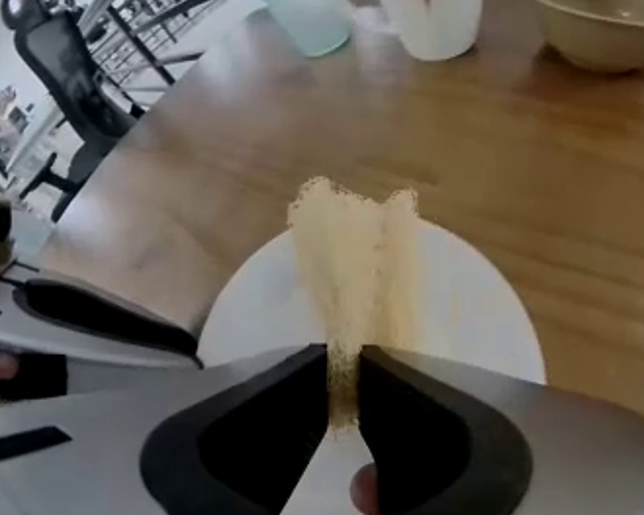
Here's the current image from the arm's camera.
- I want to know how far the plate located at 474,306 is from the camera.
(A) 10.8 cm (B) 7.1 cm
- A
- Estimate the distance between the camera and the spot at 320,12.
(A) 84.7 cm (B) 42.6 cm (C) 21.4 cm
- C
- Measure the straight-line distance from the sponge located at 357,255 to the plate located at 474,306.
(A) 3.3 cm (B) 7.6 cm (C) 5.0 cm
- C
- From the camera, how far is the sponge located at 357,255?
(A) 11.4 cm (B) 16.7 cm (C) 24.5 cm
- A
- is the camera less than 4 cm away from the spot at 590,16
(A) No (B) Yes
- A
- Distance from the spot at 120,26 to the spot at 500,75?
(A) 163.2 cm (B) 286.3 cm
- A
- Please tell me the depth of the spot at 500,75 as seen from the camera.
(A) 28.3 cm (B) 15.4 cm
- B
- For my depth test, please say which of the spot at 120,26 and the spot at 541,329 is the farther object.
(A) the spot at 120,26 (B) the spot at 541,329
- A
